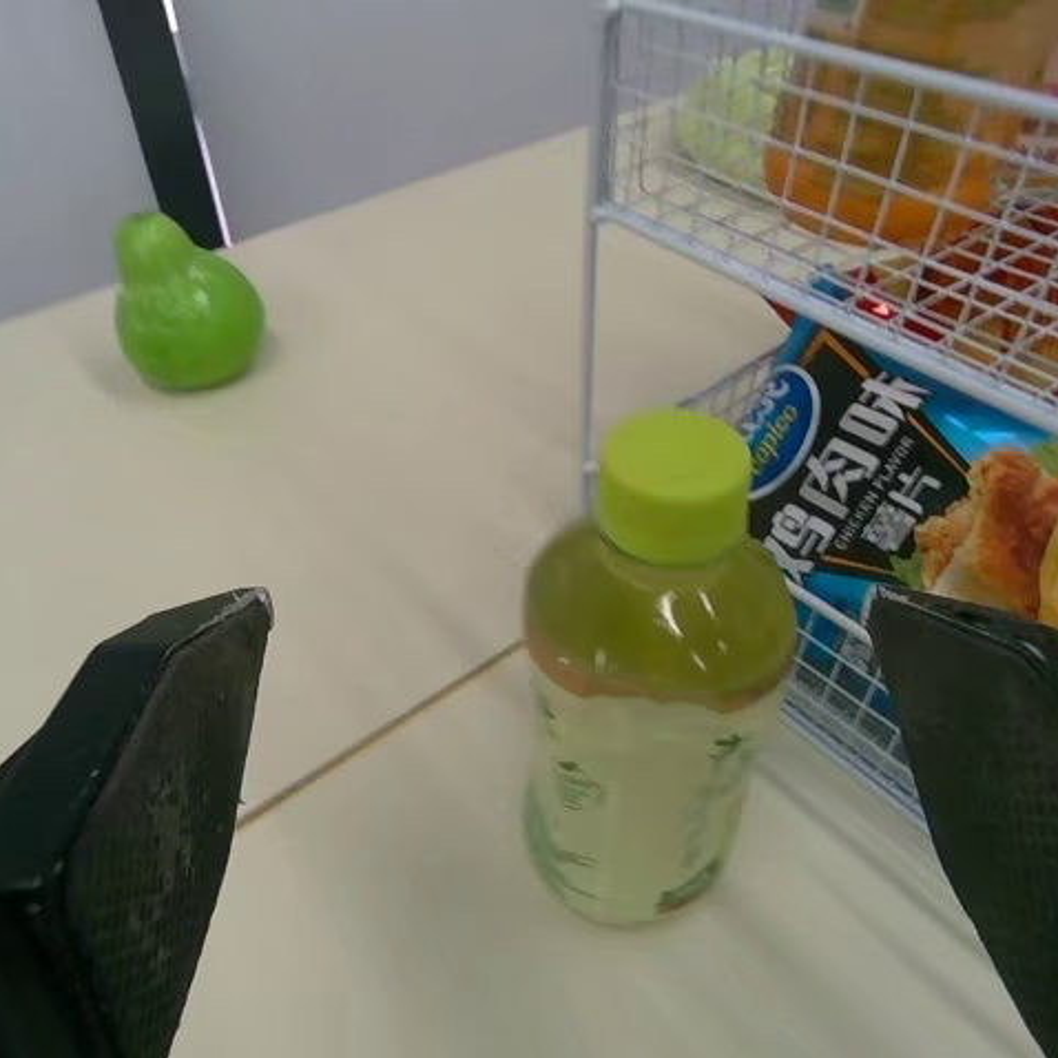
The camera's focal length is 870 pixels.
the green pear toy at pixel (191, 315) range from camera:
44 centimeters
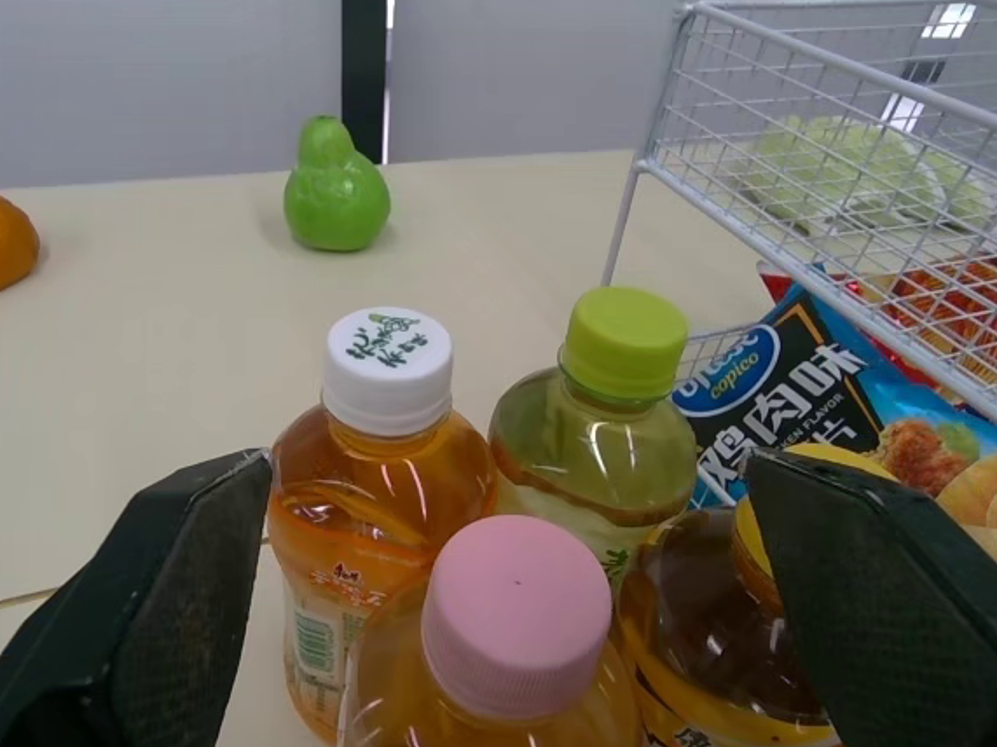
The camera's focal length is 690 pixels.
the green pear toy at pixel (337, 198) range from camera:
47 centimeters
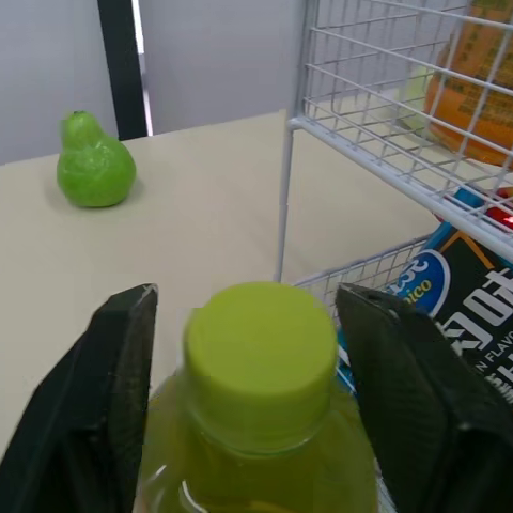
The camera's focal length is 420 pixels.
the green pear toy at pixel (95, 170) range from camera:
38 centimeters
